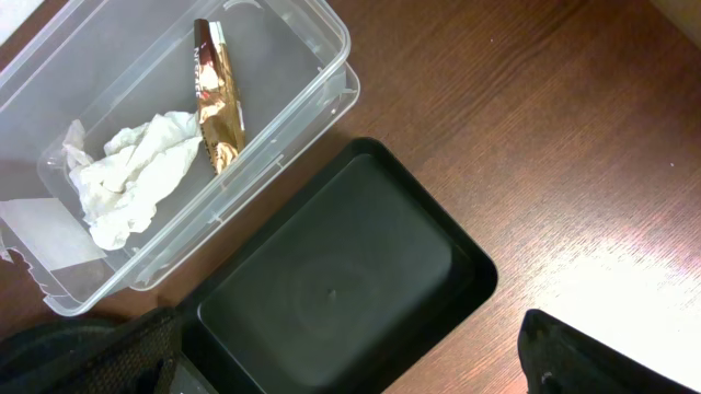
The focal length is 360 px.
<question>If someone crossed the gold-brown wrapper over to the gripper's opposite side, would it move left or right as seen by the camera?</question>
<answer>Right</answer>
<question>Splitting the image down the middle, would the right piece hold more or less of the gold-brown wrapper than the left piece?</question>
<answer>Less</answer>
